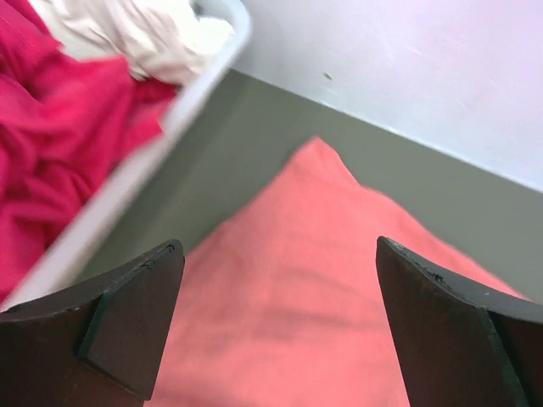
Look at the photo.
Q1. From where this photo was taken, how far away is the spot at pixel [81, 393]? Reply in plain English.
A1. Along the camera's viewing axis, the spot at pixel [81, 393] is 3.0 inches out.

Q2. Could you estimate how far the spot at pixel [501, 270] is from the camera? Reply in plain English.
A2. Looking through the camera, the spot at pixel [501, 270] is about 12.7 inches away.

Q3. Can you tell if the spot at pixel [120, 91] is more than 15 inches away from the camera?
A3. No.

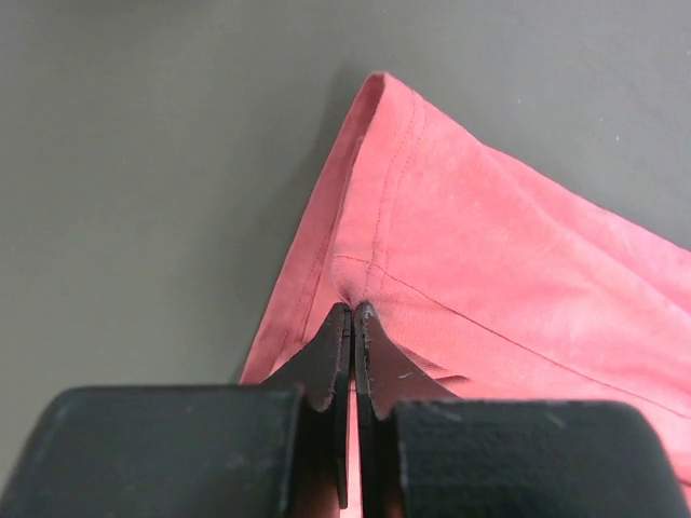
Q4. From where this photo was taken, how far away is the spot at pixel [252, 330]? Reply in plain English.
A4. Along the camera's viewing axis, the spot at pixel [252, 330] is 7.8 inches out.

Q5. Could you estimate how far the spot at pixel [16, 58] is from the camera? Reply in plain English.
A5. Looking through the camera, the spot at pixel [16, 58] is about 6.9 inches away.

Q6. Can you tell if the spot at pixel [437, 141] is more than 5.9 inches away from the camera?
A6. Yes.

